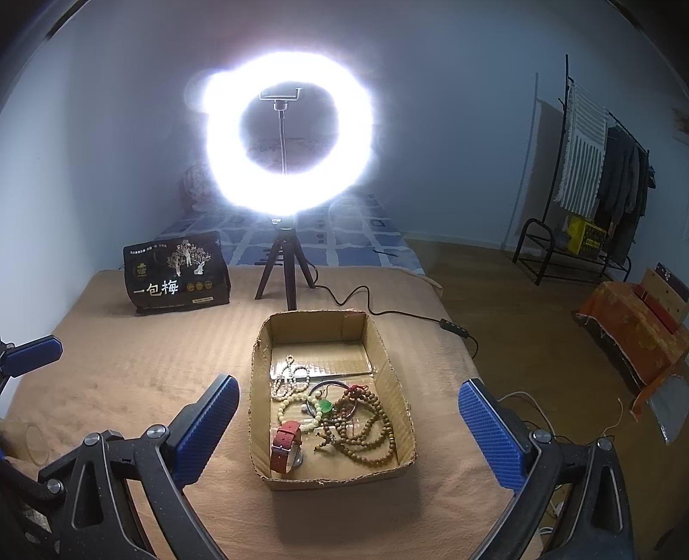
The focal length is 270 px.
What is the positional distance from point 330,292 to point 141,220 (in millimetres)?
818

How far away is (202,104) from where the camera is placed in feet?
3.19

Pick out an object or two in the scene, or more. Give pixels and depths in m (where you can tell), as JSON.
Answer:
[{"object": "red-strapped watch", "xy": [284, 440], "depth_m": 0.237}, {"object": "tripod", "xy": [290, 268], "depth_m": 0.472}, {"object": "translucent cylinder", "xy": [26, 439]}, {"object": "green pendant", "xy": [325, 405], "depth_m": 0.332}, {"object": "black snack bag", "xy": [176, 280], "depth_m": 0.459}, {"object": "shallow cardboard box", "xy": [394, 383], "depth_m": 0.323}]

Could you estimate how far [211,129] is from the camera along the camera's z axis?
32.3cm

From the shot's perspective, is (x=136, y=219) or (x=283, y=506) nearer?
(x=283, y=506)

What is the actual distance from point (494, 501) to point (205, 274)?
24.28 inches

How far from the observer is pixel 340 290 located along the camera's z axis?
1.947ft

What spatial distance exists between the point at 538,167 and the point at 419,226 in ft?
3.79

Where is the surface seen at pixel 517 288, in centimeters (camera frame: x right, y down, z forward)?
(103.9, -6.3, 137.5)

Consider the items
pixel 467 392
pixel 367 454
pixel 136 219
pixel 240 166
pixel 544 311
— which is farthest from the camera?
pixel 544 311

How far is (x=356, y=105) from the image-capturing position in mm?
310

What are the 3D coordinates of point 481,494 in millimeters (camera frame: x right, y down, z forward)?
(169, 247, 235)

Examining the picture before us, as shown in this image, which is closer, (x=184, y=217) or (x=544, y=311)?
(x=184, y=217)

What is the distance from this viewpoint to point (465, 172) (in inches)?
61.85

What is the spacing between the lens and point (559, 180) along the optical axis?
4.033ft

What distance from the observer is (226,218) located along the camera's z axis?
39.94 inches

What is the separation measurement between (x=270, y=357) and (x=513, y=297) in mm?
1402

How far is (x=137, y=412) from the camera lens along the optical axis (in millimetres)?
277
